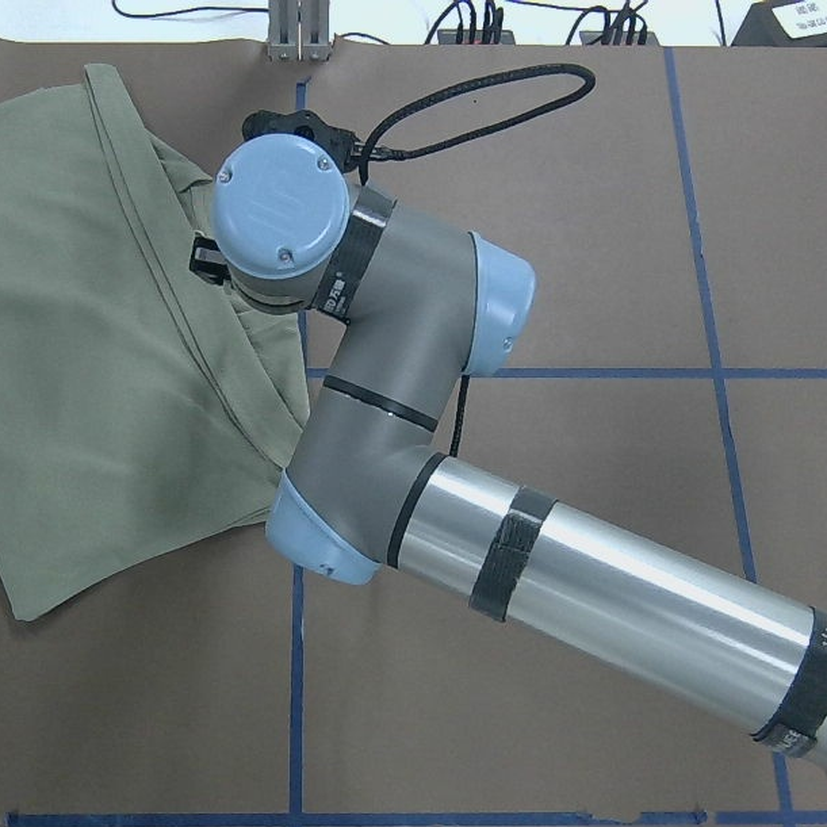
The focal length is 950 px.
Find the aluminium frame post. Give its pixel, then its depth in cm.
(298, 29), 99.0 cm
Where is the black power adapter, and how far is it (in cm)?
(766, 22), 111.5 cm
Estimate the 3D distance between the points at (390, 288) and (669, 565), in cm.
21.7
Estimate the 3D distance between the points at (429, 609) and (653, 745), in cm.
21.4
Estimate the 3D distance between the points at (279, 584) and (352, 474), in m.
0.297
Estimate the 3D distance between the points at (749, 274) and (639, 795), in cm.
52.0
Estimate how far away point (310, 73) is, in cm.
102.1
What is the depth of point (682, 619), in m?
0.494
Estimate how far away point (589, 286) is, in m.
0.935
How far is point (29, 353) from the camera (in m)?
0.892
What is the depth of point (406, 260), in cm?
54.1
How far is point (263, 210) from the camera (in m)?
0.516
